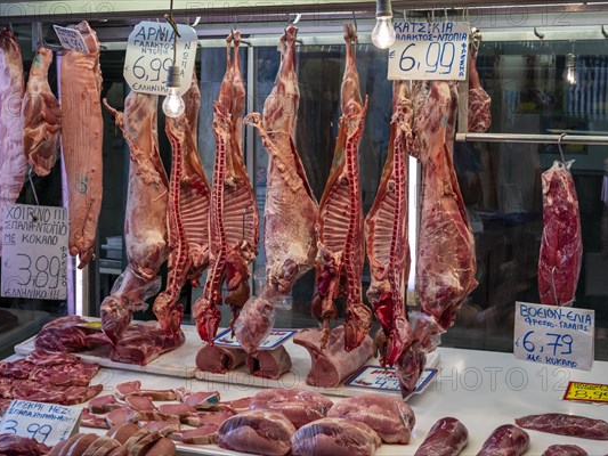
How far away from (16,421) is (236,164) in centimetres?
150

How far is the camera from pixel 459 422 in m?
4.00

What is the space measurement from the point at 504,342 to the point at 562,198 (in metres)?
2.06

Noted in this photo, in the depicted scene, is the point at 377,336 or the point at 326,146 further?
the point at 326,146

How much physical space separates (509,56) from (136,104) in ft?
7.74

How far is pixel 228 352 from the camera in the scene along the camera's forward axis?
4.82 m

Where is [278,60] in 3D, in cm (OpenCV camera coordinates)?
(-15, -103, 592)

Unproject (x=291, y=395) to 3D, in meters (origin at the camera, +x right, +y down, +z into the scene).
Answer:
(-0.06, 0.74, 4.26)

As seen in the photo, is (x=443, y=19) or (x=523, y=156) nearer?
(x=443, y=19)

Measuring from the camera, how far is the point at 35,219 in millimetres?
4706

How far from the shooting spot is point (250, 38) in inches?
215

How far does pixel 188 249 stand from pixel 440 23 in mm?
1623

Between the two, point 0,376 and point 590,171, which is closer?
point 0,376

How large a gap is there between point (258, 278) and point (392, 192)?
2.83 ft

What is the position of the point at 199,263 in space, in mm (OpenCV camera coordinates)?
(-505, 173, 4626)

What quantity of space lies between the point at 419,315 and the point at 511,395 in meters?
0.84

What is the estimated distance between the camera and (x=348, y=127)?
13.7 ft

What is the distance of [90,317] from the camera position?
228 inches

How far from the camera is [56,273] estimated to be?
468 centimetres

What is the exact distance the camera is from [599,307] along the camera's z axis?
584 cm

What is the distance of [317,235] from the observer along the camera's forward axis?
4270 mm
